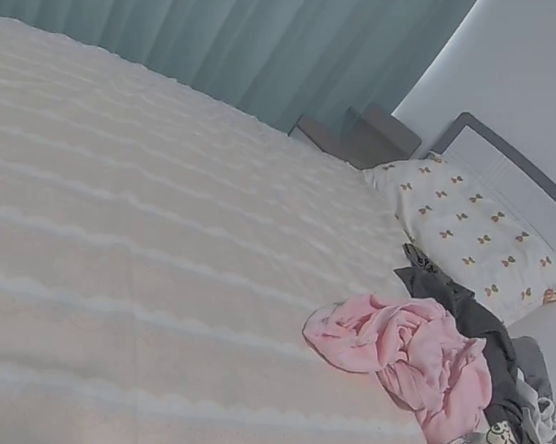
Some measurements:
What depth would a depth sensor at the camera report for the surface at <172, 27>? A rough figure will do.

1141 millimetres

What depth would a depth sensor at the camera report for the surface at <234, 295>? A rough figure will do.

368 millimetres

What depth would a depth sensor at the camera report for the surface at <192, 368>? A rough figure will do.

258 millimetres

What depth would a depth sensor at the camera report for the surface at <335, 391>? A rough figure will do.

360 millimetres

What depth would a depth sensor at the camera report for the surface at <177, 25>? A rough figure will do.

1144 millimetres

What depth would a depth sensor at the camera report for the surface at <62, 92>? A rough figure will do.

508 millimetres

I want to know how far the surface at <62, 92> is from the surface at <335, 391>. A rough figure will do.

556 millimetres

